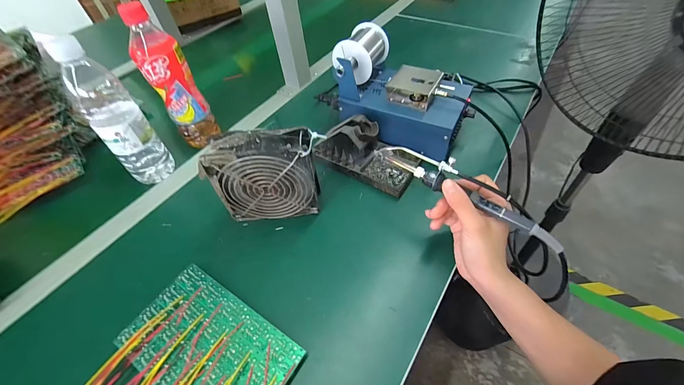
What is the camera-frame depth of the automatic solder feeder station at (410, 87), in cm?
45.4
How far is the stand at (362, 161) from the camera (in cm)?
43.3
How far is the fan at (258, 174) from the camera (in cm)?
37.3
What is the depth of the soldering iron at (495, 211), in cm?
32.2
